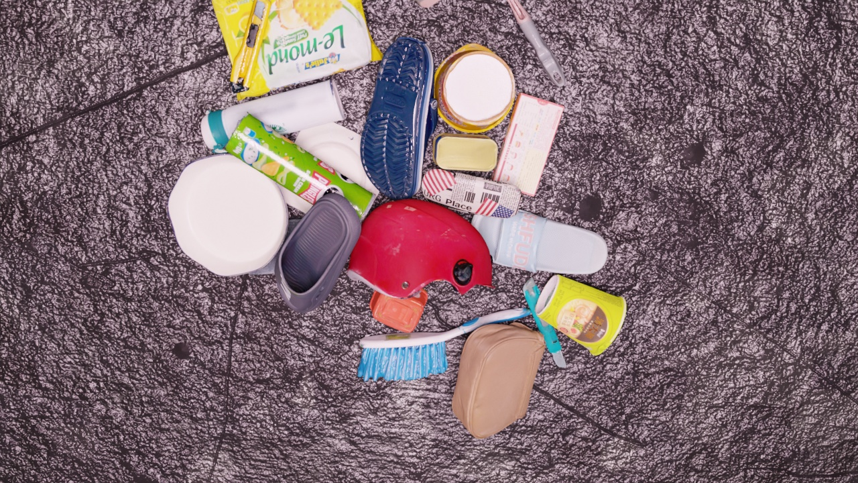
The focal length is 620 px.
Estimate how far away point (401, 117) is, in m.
0.939
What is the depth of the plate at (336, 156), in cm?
103.1
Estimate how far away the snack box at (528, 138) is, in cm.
102.9
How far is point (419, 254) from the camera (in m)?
0.905
